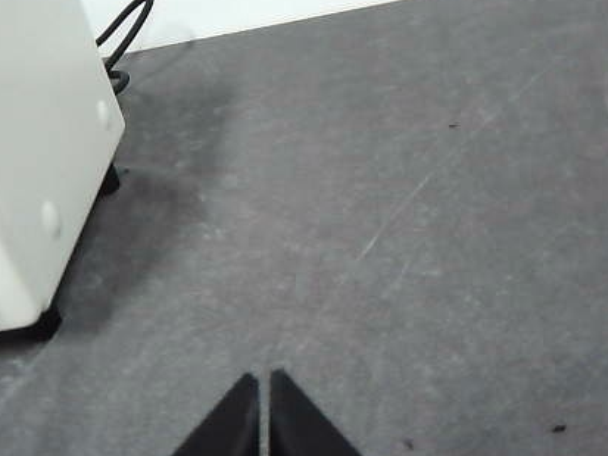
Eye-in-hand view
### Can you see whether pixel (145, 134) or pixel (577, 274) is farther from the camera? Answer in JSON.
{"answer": "pixel (145, 134)"}

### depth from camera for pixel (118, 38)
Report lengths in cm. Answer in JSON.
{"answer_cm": 67.8}

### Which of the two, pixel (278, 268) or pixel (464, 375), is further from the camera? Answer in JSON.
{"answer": "pixel (278, 268)"}

